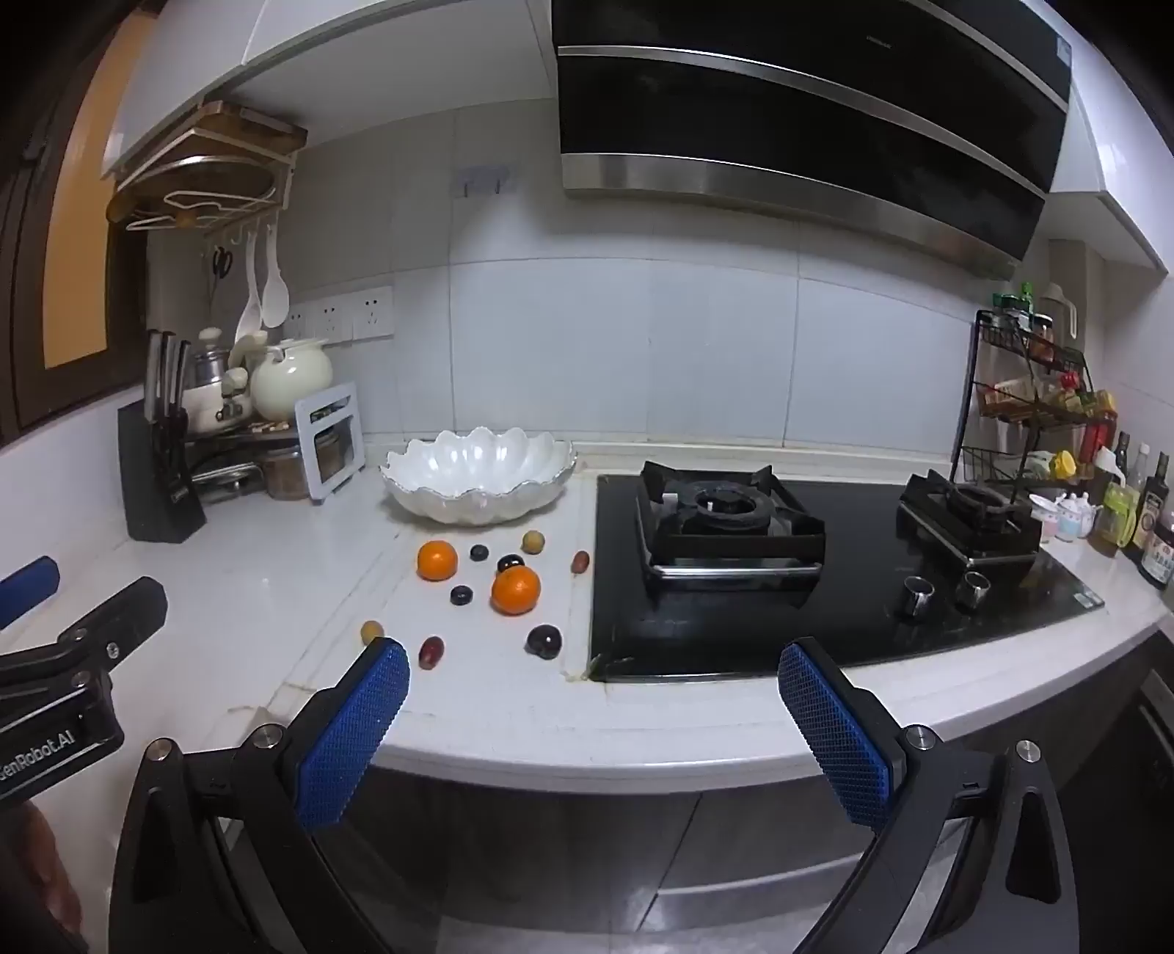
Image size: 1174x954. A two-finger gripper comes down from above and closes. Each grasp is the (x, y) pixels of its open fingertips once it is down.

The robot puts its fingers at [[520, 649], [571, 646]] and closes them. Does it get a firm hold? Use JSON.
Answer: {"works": true}

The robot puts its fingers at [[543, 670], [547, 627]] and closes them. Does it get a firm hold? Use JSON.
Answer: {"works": true}

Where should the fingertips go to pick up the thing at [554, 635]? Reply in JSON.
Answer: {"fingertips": [[523, 665], [565, 629]]}

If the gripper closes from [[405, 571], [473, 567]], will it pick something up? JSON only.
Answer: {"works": true}

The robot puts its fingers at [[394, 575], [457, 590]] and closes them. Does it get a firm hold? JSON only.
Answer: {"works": false, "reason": "misses"}

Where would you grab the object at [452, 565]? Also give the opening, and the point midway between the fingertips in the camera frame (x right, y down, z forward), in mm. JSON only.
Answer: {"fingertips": [[407, 570], [471, 566]], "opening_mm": 72, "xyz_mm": [-165, 69, 467]}

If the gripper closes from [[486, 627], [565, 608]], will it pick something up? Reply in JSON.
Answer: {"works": false, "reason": "misses"}

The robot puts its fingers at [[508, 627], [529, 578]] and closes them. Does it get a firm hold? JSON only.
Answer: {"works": true}

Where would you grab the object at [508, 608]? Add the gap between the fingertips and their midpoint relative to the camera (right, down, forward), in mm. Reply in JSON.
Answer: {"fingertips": [[470, 605], [560, 588]], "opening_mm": 90, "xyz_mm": [-74, 88, 425]}

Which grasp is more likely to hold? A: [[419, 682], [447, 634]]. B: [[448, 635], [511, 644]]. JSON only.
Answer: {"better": "A", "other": "misses"}

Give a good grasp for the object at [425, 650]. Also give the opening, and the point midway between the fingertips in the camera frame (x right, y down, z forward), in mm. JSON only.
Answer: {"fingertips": [[414, 652], [453, 661]], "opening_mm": 38, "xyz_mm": [-134, 128, 351]}

